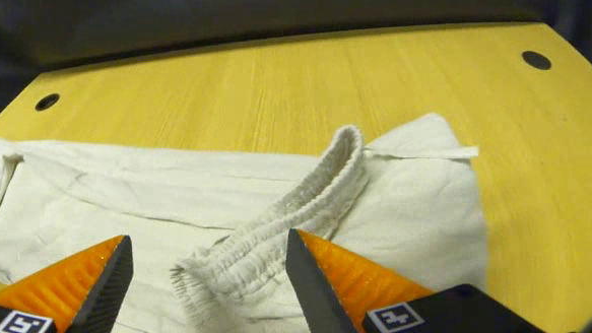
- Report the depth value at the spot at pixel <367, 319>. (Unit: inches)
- 3.5 inches
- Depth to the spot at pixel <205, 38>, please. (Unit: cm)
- 49.9 centimeters
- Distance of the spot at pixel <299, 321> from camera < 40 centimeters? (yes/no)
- yes
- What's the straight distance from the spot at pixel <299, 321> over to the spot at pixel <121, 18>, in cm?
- 53.5 centimeters
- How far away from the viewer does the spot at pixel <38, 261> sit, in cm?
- 23.6 centimeters
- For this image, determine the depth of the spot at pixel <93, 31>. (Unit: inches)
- 16.7 inches
